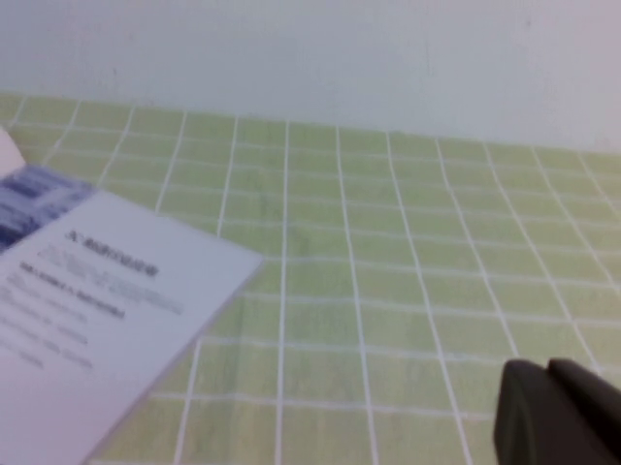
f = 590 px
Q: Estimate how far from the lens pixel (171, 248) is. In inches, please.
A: 15.1
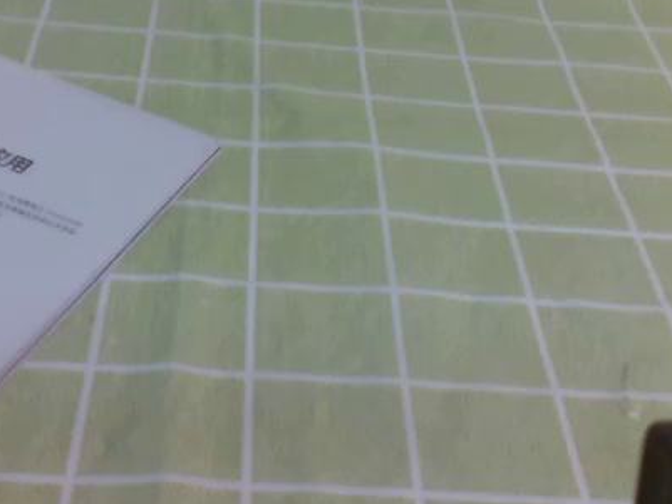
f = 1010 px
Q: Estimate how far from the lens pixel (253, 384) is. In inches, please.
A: 11.7
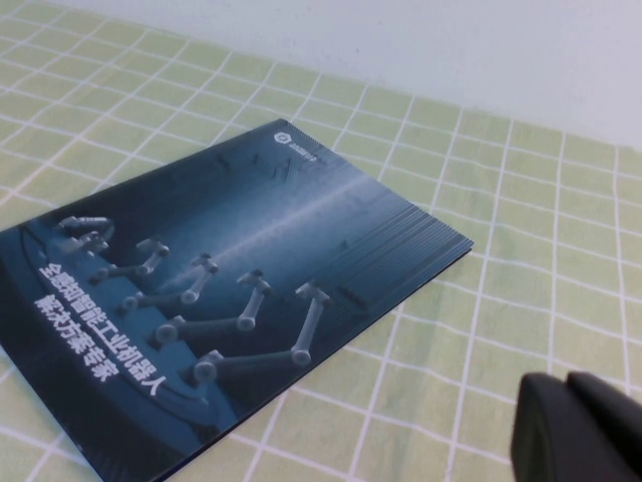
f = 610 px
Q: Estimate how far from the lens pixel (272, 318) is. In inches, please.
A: 14.3
